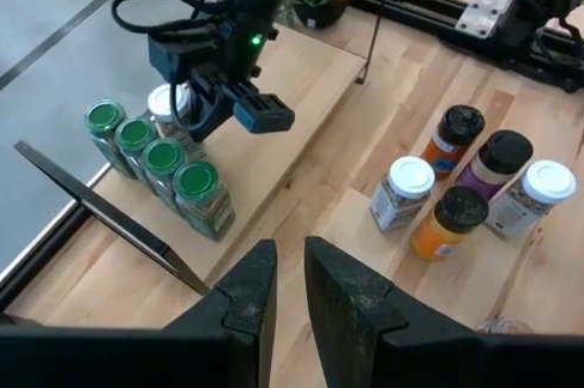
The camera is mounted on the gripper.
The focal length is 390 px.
The arm sets a ruler down so it separates the white-capped jar at x=403, y=192 from the green-lidded jar at x=203, y=198. Which side of the ruler is the green-lidded jar at x=203, y=198 on in the image, left or right? Answer: Left
Were the white-capped jar at x=403, y=192 and the green-lidded jar at x=203, y=198 swapped, would the camera then see the green-lidded jar at x=203, y=198 to the right or left of the white-capped jar at x=403, y=192? Answer: Right
If you guide a person facing the camera toward the green-capped jar at x=163, y=153 by clock directions, with 12 straight ahead, is it closer to 9 o'clock or 3 o'clock? Answer: 3 o'clock
